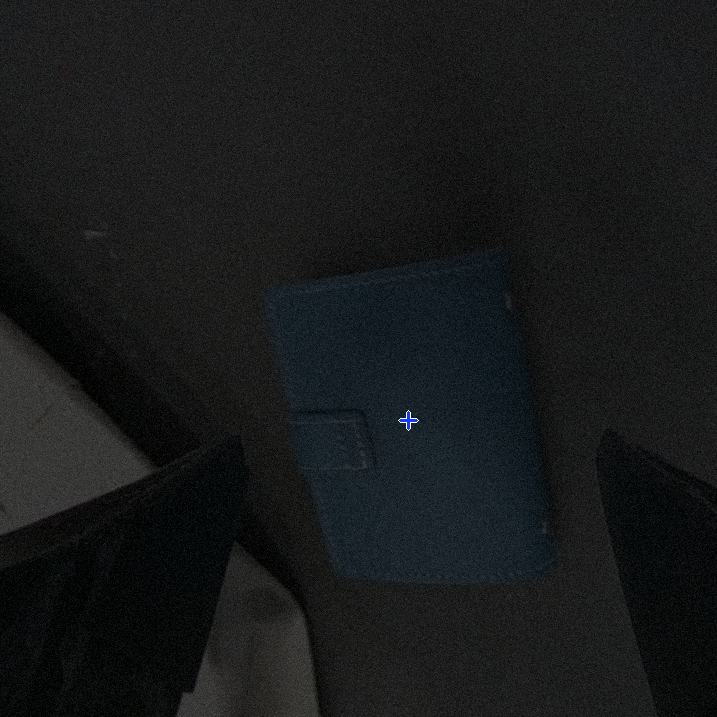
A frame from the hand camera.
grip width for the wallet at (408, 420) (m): 0.079
